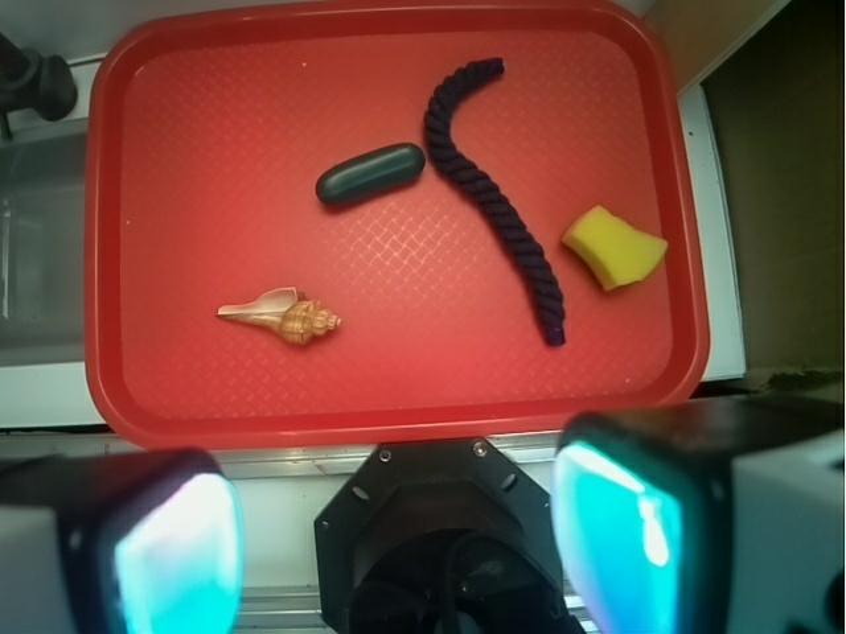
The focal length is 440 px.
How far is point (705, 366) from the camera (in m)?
0.28
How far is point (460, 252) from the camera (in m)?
0.30
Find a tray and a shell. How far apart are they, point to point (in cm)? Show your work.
Tray: at (198, 159), depth: about 30.2 cm
Shell: at (290, 317), depth: about 28.5 cm
Offset across the image: about 13.3 cm
Depth offset = 30.2 - 28.5 = 1.7 cm
Total distance = sqrt(offset across the image^2 + depth offset^2) = sqrt(13.3^2 + 1.7^2) = 13.4 cm
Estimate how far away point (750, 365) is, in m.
0.31
